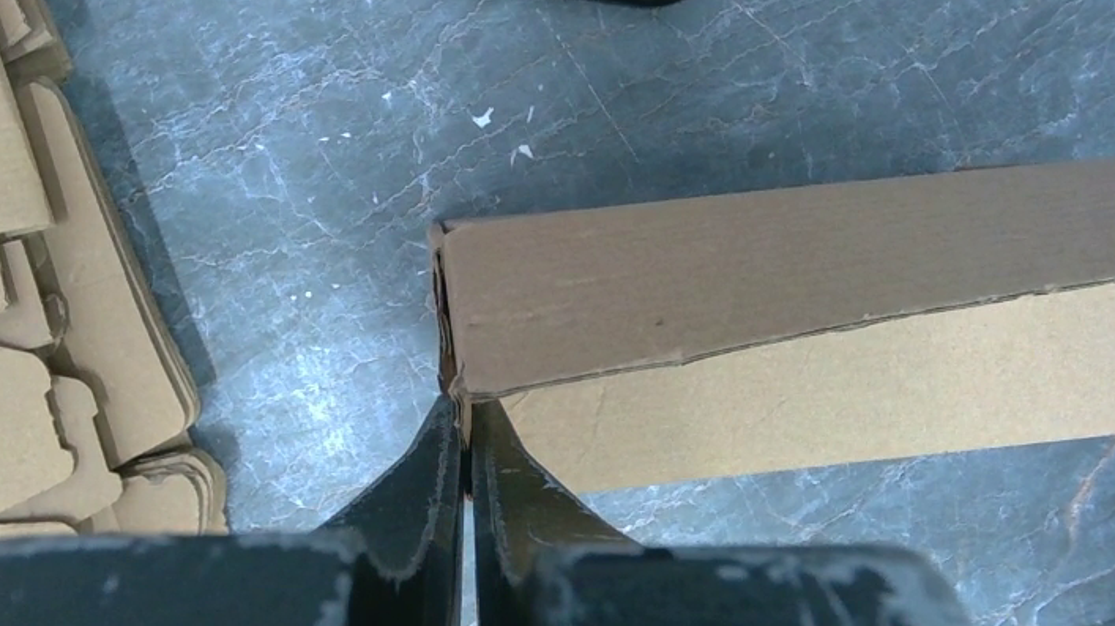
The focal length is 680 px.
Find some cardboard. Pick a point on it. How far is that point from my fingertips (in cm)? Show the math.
Where the fingertips would meet: pixel (468, 410), depth ≈ 14.9 cm
Cardboard: pixel (808, 327), depth ≈ 14.2 cm
Forward = object depth - fingertip depth = 14.2 - 14.9 = -0.7 cm
Right of the fingertips ≈ 7.1 cm
Down from the fingertips ≈ -1.8 cm
Distance = √(forward² + right² + down²) = √((-0.7)² + 7.1² + (-1.8)²) = 7.4 cm
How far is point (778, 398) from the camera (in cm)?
15.3
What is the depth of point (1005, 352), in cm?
15.3
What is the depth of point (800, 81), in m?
0.331
